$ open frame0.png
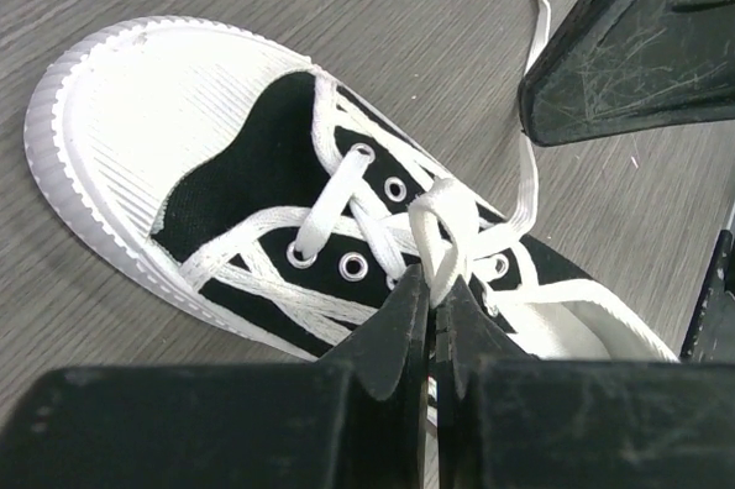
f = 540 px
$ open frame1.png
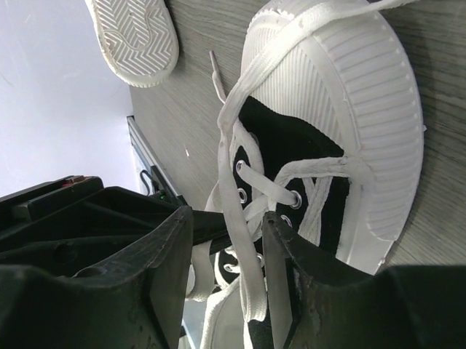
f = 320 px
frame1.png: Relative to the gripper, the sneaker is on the right.
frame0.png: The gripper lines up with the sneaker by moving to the left.
